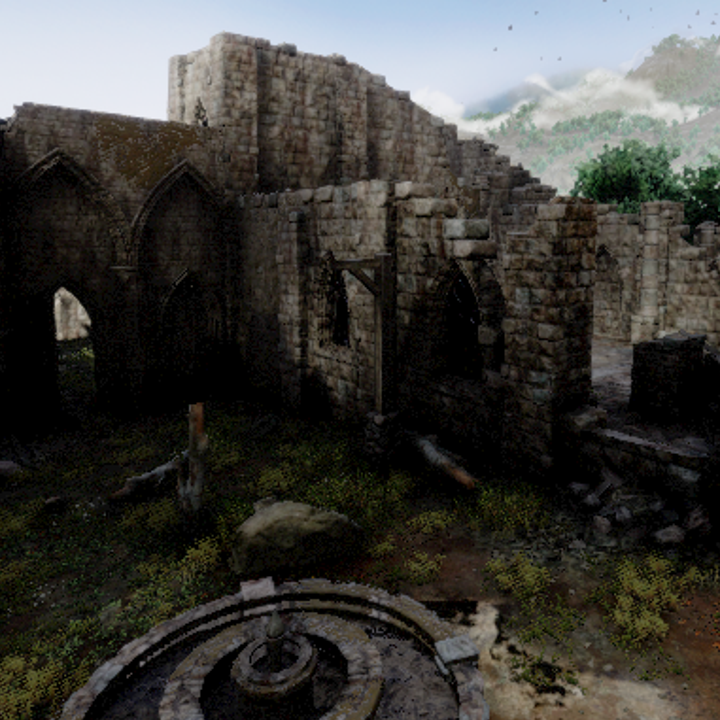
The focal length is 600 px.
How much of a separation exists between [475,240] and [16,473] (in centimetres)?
1197

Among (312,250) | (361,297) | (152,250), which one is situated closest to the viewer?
(361,297)

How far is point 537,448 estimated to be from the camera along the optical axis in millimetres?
12177

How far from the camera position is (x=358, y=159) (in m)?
25.7

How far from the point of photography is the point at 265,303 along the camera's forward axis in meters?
22.1

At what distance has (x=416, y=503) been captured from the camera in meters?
11.8

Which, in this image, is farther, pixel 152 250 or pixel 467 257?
pixel 152 250

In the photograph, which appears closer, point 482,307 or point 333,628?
point 333,628

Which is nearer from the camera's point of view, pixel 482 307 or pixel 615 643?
pixel 615 643

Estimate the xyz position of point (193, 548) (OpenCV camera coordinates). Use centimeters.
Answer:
(-259, 296, 1060)

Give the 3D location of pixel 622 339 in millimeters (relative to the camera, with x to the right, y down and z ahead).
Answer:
(11789, -991, 25793)

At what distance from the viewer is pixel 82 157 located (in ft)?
64.9

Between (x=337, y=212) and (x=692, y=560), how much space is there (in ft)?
41.9

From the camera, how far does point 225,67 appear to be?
22.0 meters

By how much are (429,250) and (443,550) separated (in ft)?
23.9

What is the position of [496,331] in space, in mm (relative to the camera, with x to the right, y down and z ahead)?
(3023, -671, 12994)

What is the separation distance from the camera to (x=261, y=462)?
15.4 metres

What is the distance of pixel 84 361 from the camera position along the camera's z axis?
107 ft

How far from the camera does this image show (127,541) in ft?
38.4

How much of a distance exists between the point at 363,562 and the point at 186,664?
3673mm

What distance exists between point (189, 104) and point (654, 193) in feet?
98.5

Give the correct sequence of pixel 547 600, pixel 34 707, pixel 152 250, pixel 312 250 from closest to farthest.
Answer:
pixel 34 707, pixel 547 600, pixel 312 250, pixel 152 250

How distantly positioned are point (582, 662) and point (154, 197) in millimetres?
19486
